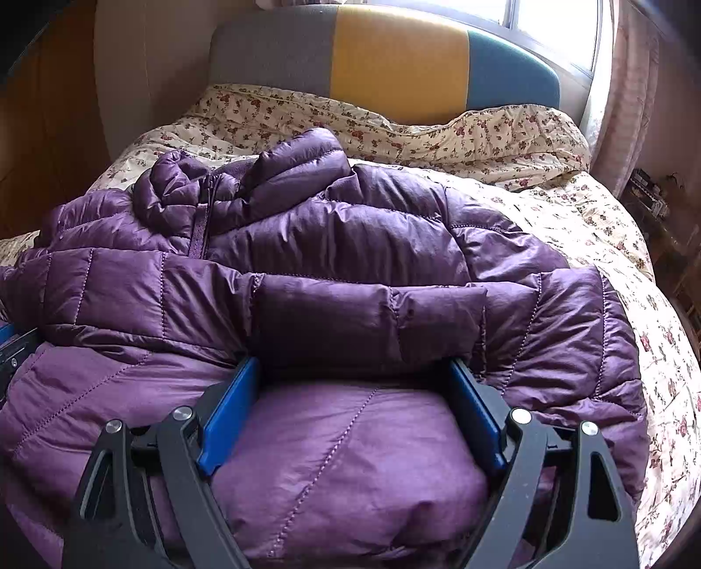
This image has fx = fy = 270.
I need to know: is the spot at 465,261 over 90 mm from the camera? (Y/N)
Y
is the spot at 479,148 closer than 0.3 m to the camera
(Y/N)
N
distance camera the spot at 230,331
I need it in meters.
roughly 0.109 m
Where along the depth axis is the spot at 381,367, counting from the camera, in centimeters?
roughly 10.2 cm
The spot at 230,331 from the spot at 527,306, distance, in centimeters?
roughly 13.9 cm
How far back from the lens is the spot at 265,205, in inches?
roughly 5.7 in
